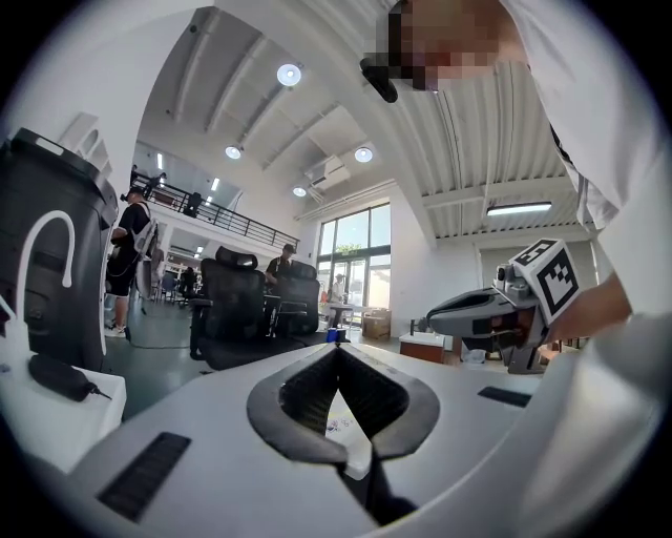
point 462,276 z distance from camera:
3395mm.
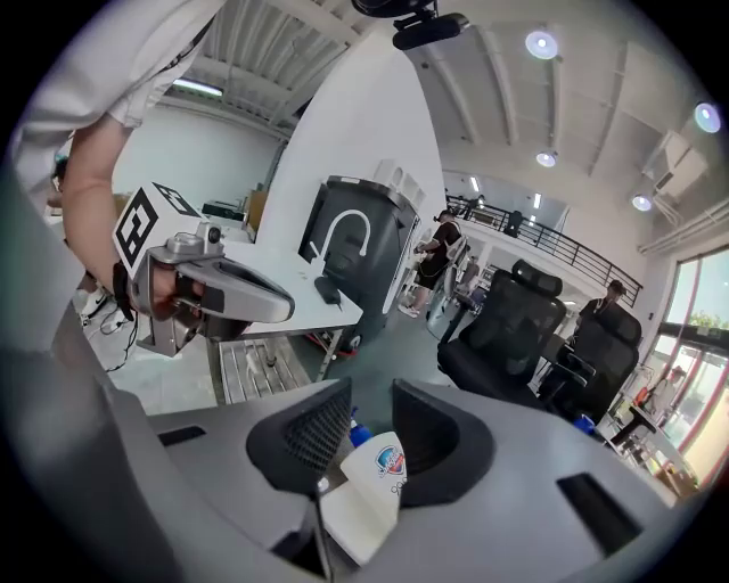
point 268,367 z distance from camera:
859mm.
